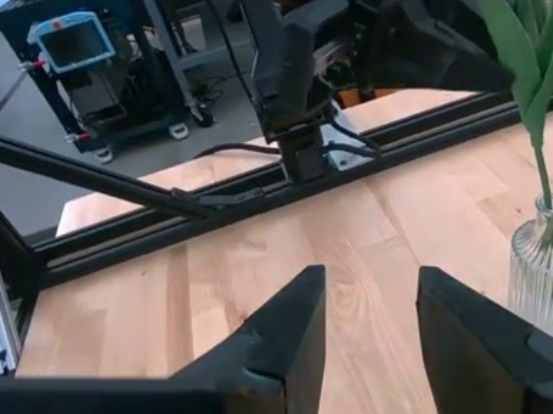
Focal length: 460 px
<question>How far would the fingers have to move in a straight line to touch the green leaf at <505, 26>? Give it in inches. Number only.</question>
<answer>7.0</answer>
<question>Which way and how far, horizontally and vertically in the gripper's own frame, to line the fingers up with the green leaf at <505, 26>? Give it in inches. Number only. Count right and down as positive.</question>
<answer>3.0, -2.2</answer>
